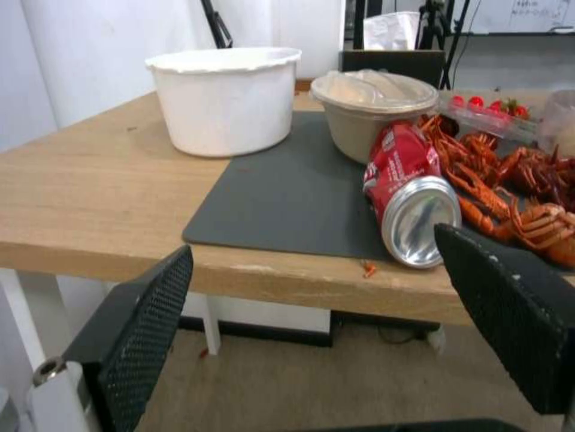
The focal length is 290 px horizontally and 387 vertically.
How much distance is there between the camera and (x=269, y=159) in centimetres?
39.1

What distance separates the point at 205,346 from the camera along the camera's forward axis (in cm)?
110.7

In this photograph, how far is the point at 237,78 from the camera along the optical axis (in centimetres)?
34.7

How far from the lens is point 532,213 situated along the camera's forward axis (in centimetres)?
22.3

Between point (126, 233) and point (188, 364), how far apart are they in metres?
0.895

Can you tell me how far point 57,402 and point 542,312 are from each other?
0.111 m

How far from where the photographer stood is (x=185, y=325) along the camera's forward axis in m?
1.175

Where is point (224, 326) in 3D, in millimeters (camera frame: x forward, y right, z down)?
(1164, -242, 316)

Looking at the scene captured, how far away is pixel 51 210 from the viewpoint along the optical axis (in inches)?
11.97

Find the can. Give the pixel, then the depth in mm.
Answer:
(407, 191), 198 mm

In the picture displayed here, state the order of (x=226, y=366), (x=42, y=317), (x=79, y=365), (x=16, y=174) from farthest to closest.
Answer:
(x=226, y=366) → (x=42, y=317) → (x=16, y=174) → (x=79, y=365)

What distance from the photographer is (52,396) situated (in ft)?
0.204

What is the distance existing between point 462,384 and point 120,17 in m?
1.373

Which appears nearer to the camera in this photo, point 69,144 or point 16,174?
point 16,174

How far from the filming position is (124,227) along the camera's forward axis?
0.905 ft

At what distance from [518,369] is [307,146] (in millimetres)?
366

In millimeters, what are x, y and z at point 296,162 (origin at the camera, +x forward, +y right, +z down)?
(382, 14, -56)

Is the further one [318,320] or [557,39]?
[557,39]
